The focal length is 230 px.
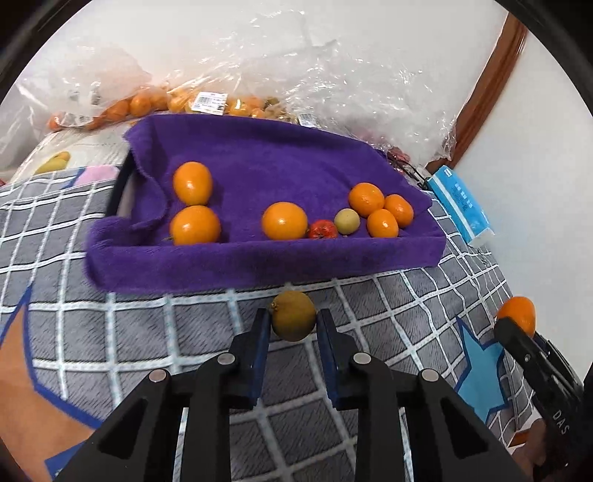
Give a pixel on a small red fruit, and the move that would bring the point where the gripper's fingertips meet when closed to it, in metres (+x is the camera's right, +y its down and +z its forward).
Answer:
(322, 230), offset (0.024, -0.056, 0.046)

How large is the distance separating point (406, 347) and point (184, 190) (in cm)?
21.5

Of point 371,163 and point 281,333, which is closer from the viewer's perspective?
point 281,333

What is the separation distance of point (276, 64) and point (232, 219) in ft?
1.002

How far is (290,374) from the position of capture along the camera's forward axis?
4.91 inches

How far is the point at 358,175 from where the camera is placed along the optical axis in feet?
0.993

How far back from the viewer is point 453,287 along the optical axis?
231mm

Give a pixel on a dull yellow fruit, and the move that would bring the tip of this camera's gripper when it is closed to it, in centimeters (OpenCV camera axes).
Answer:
(292, 315), offset (0.0, -0.6, -1.8)

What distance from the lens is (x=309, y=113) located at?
31.1 centimetres

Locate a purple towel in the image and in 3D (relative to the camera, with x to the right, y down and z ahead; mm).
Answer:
[258, 259], at (-20, 1, 133)

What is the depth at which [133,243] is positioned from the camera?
0.118m

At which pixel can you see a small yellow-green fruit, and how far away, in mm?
(346, 221), 199 mm

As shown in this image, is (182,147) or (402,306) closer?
(402,306)

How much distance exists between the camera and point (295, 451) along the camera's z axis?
0.303ft

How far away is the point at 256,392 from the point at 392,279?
0.584 ft

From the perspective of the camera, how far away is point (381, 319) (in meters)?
0.171

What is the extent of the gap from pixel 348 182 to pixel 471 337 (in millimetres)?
245

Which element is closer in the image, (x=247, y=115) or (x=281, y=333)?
(x=281, y=333)

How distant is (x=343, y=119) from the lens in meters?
0.320

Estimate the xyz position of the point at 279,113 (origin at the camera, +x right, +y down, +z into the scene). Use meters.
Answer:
(-0.021, -0.228, 0.306)

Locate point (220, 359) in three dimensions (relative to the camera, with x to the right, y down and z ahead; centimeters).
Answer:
(-2.6, 3.7, 7.4)
